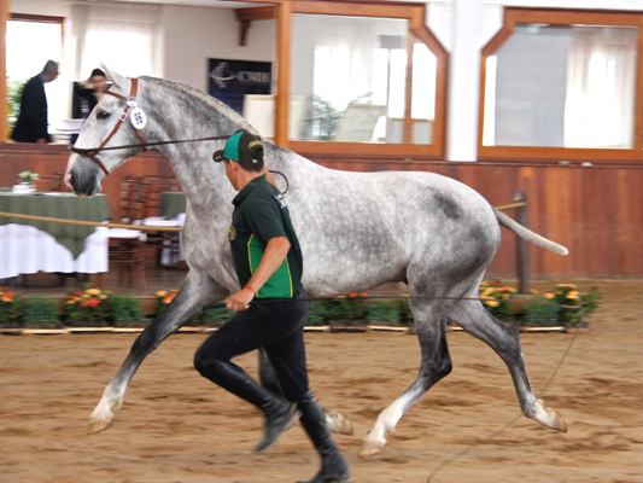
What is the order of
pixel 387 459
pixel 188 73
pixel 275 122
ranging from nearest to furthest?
pixel 387 459 < pixel 275 122 < pixel 188 73

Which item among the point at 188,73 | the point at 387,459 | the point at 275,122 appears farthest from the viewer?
the point at 188,73

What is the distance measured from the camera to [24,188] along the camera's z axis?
55.3 ft

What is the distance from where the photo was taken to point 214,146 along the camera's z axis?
347 inches

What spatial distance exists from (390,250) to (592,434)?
4.99 ft

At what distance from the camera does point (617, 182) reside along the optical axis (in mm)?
21449

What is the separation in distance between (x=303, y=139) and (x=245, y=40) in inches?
459

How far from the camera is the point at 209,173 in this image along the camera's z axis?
8751 mm

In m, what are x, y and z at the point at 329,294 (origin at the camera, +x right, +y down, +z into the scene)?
(0.04, 0.28, 8.92)

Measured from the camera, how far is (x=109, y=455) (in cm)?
800

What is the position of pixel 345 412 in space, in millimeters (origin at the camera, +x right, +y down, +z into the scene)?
(143, 1015, 10023)

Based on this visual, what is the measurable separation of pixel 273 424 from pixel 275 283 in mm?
998

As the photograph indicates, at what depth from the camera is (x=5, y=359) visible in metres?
12.4

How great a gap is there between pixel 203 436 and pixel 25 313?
19.7ft

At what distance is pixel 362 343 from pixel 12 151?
6.81m

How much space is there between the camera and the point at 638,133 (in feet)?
72.8

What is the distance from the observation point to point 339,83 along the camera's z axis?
21.4 m

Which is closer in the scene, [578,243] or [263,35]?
[578,243]

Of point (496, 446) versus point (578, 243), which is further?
point (578, 243)

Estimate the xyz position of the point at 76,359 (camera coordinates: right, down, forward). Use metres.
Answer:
(-1.83, 0.88, 12.62)

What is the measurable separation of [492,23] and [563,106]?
1.97 meters

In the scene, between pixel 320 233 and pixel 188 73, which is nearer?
pixel 320 233

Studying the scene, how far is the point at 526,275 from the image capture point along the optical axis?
16154 millimetres
